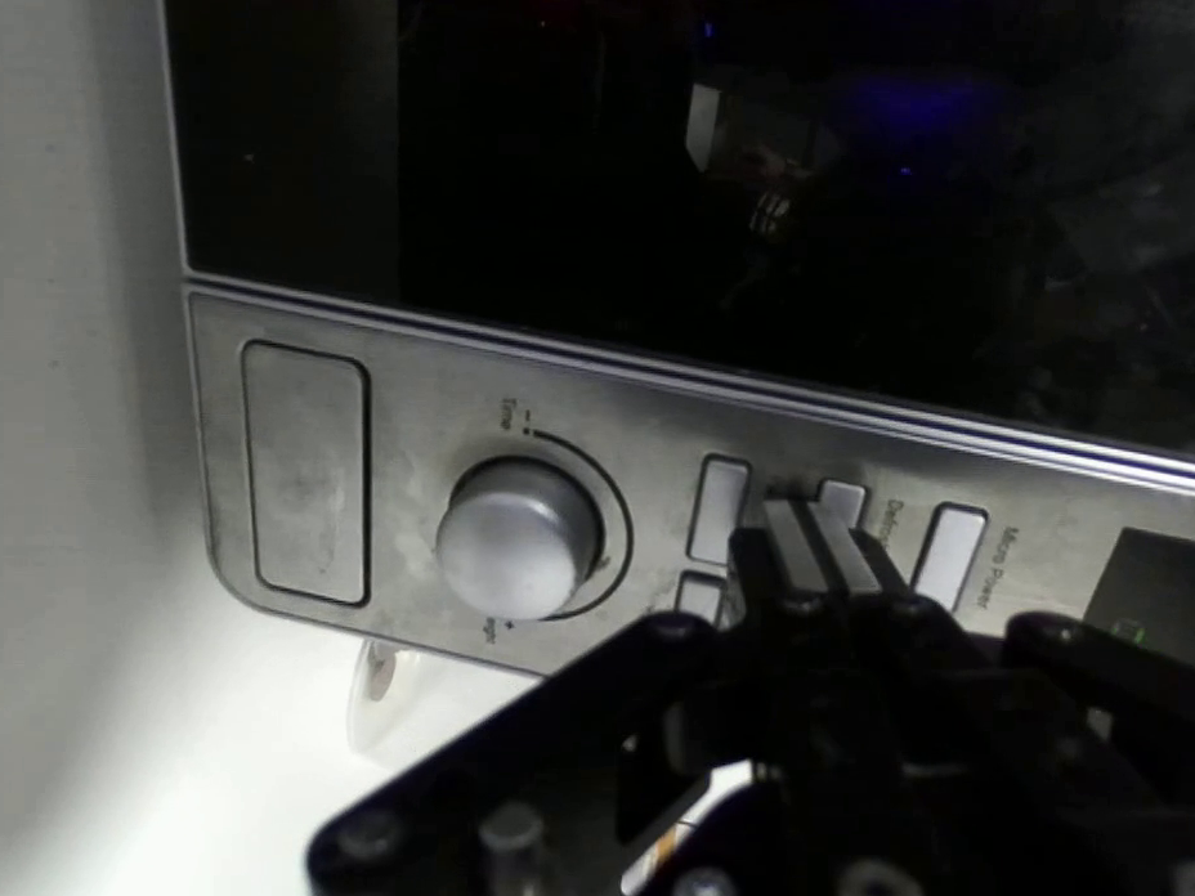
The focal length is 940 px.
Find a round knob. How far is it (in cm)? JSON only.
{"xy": [517, 540], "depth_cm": 18.7}
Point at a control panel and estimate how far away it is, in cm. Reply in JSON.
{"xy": [657, 433], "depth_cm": 18.2}
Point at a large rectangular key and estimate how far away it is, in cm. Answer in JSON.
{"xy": [307, 473], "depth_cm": 20.8}
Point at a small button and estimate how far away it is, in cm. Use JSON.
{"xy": [845, 502], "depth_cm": 17.6}
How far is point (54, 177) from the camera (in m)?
0.18
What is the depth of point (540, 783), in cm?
9.3
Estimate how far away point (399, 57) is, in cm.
16.6
